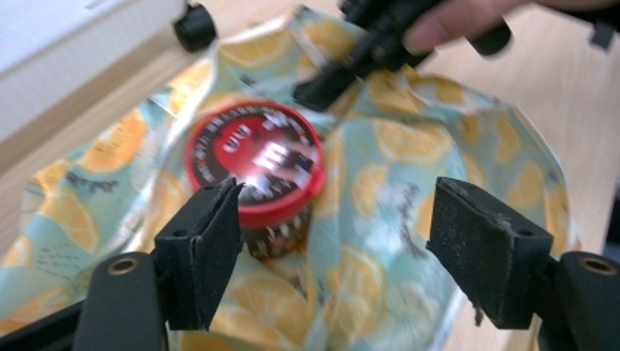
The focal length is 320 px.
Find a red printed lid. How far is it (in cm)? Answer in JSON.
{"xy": [255, 142], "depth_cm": 15.0}
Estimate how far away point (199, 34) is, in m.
0.278
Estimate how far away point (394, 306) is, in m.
0.156
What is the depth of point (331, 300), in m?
0.158
